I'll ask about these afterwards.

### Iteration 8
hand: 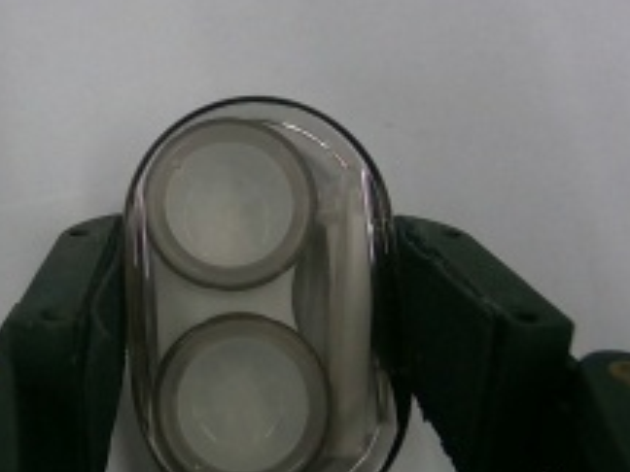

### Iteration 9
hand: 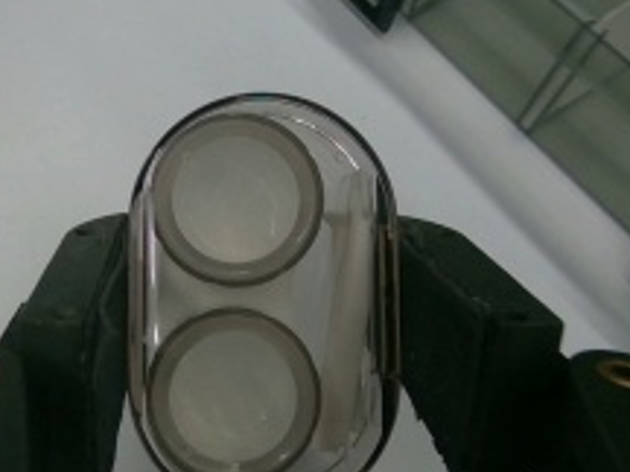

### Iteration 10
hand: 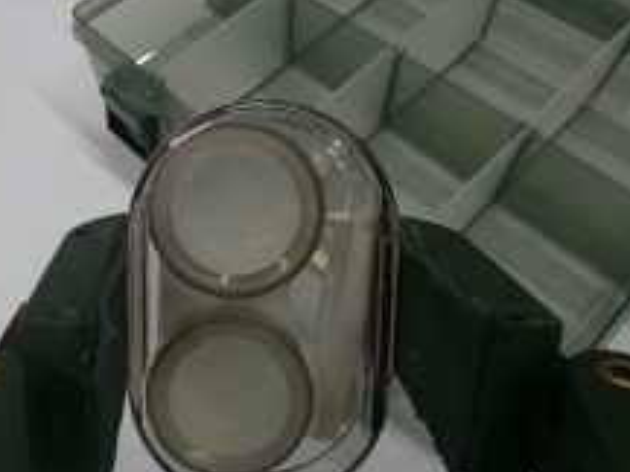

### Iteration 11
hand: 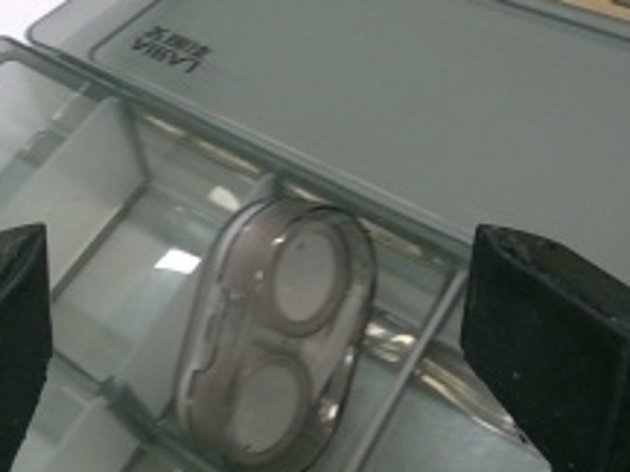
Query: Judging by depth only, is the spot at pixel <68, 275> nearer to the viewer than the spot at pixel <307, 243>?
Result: No
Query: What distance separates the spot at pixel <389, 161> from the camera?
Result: Somewhere near 19.3 centimeters.
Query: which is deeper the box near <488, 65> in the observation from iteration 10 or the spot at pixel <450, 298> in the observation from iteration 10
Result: The box near <488, 65> in the observation from iteration 10 is deeper.
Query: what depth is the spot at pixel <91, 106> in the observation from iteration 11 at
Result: 18.6 centimeters, roughly.
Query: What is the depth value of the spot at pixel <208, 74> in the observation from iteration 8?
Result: I'd estimate 11.7 centimeters.
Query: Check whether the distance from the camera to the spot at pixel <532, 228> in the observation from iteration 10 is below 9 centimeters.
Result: No
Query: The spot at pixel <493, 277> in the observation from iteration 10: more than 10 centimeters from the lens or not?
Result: No
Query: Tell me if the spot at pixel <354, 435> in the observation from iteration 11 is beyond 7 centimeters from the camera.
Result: Yes
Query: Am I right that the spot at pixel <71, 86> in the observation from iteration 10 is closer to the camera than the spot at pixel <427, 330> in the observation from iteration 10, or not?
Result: No
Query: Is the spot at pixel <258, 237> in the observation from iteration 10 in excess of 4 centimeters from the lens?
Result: Yes
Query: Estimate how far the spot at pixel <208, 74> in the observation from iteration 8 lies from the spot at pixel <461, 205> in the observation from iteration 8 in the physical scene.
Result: Roughly 5.2 centimeters.
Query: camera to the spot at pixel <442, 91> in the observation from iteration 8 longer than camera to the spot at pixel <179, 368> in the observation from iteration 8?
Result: Yes
